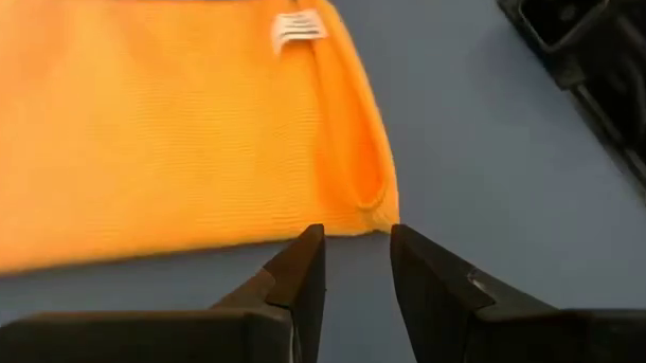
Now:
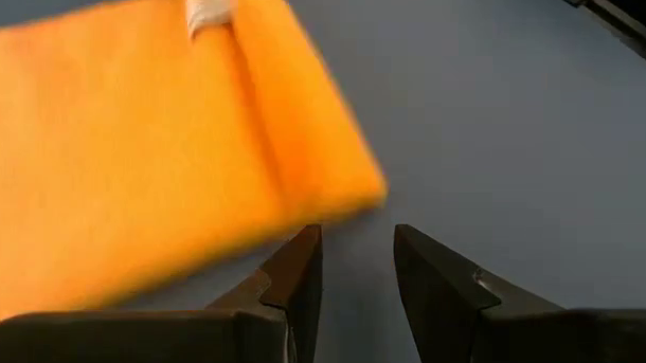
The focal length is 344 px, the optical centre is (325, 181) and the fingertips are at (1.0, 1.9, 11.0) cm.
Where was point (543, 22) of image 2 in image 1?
[536, 96]
